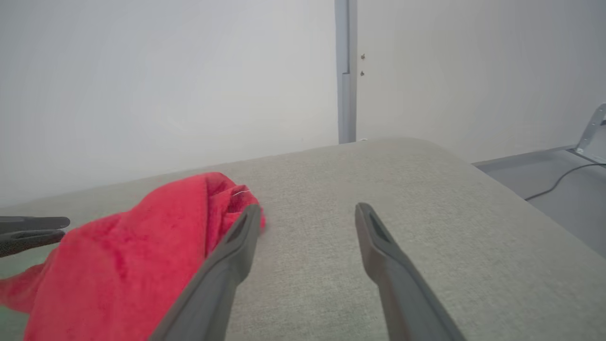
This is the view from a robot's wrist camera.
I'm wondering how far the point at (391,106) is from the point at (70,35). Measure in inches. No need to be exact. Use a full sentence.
Going straight from the point at (70,35) to the point at (391,106) covers 28 in.
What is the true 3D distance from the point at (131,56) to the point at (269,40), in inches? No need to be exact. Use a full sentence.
Measured in 3D, the distance from the point at (131,56) to the point at (269,40) is 10 in.
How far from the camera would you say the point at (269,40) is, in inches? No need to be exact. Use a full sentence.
From the lens, the point at (269,40) is about 19 in away.
